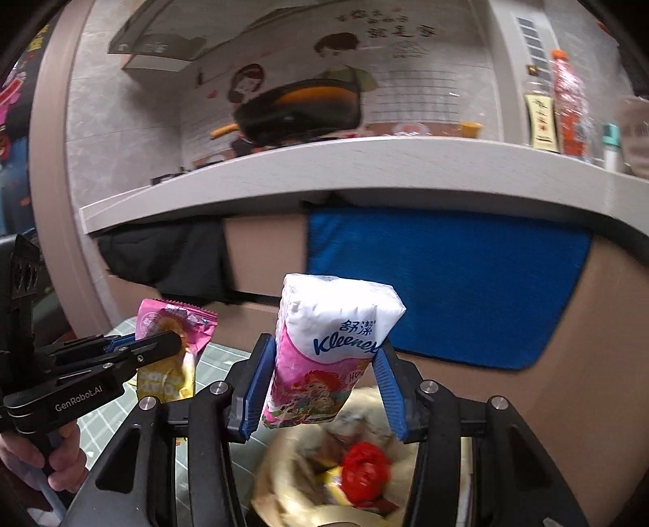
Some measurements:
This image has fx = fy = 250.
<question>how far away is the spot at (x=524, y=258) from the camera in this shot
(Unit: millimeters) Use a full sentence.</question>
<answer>The camera sees the spot at (x=524, y=258) at a depth of 217 mm.</answer>
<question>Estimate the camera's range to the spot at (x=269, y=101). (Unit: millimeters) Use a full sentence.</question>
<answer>Seen from the camera, the spot at (x=269, y=101) lies at a depth of 410 mm.</answer>
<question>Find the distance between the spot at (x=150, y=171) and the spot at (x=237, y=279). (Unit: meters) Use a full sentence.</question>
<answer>The vector from the spot at (x=150, y=171) to the spot at (x=237, y=279) has a length of 0.944 m.</answer>
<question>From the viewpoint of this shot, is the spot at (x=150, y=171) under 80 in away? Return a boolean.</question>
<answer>true</answer>
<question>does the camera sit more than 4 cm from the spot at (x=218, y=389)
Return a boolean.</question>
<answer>true</answer>
